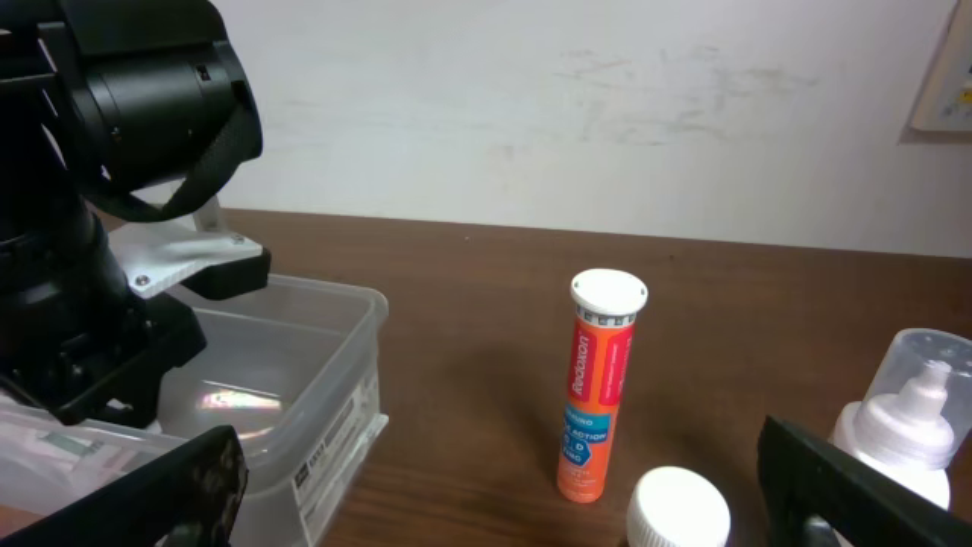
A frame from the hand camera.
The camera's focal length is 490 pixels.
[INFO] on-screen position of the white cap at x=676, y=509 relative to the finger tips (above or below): below
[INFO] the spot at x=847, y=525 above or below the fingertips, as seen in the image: below
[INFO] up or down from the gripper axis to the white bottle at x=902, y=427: down
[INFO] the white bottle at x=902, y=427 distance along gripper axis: 7.0cm
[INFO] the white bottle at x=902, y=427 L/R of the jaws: right
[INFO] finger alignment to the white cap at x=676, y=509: right: 6.0cm, then down: 5.8cm
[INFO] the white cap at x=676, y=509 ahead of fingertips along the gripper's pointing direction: 3.6cm
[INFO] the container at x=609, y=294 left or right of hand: right
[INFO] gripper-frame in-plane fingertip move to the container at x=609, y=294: right: 5.6cm, then down: 2.9cm
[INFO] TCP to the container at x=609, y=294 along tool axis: 12.5cm
